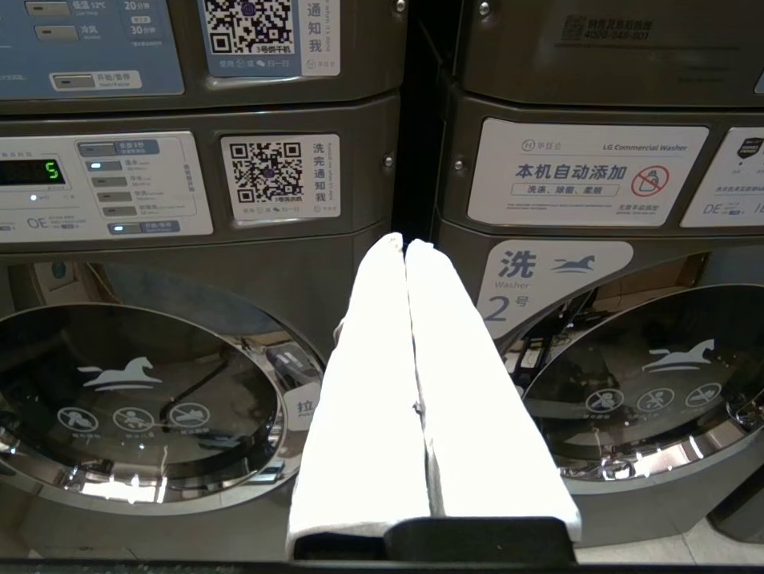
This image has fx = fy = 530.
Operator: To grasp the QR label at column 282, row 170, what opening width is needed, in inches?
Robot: around 4.0 inches
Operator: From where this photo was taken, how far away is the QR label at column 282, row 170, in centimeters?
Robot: around 47.2 centimeters
